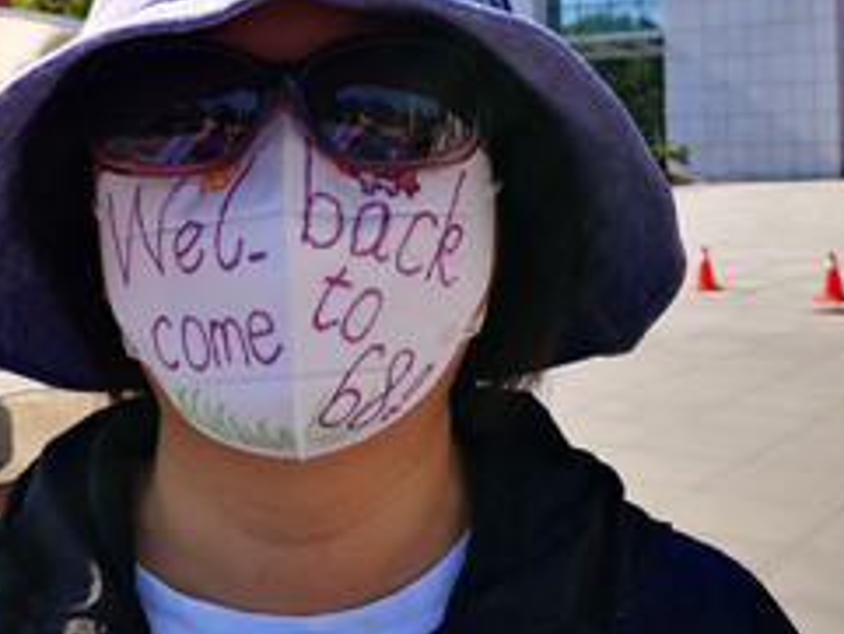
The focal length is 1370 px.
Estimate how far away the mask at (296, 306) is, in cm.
48.0
